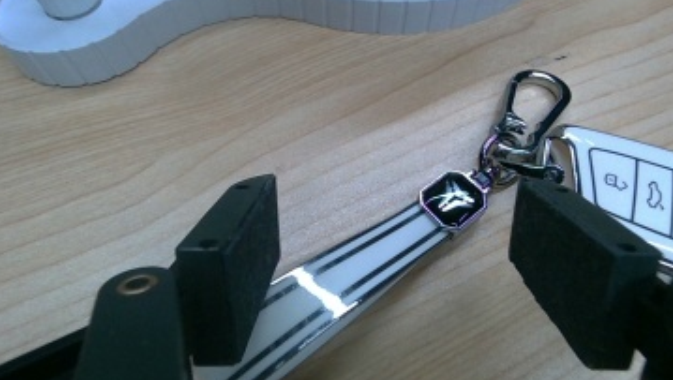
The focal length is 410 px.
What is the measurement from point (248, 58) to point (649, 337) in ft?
0.478

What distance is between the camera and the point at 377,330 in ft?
0.364

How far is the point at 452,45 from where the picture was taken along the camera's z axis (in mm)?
158

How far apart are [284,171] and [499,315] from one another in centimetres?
7.8

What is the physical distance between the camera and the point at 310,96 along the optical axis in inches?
5.82

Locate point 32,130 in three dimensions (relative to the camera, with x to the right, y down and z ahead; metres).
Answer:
(-0.104, -0.021, 0.143)

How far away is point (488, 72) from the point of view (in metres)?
0.152

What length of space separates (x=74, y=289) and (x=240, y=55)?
0.096 m

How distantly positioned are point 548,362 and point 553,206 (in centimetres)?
5.4

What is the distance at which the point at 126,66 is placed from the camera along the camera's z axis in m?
0.152

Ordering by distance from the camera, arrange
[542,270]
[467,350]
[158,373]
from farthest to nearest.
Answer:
[467,350], [542,270], [158,373]

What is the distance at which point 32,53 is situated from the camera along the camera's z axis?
5.49 inches

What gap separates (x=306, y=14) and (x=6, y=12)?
10.8 cm

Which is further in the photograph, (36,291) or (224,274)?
(36,291)

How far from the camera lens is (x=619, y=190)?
11.2 cm

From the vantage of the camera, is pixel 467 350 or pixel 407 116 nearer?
pixel 467 350

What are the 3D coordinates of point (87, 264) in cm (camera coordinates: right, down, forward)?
(-7.2, 2.2, 12.1)

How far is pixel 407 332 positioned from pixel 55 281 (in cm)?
10.1

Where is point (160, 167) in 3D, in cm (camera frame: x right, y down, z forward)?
(-5.7, -0.7, 13.6)

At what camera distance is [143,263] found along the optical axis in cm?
12.1

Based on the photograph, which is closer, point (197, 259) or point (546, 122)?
point (197, 259)

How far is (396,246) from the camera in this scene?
110mm

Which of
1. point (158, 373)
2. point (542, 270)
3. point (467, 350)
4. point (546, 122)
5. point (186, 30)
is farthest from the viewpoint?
point (186, 30)
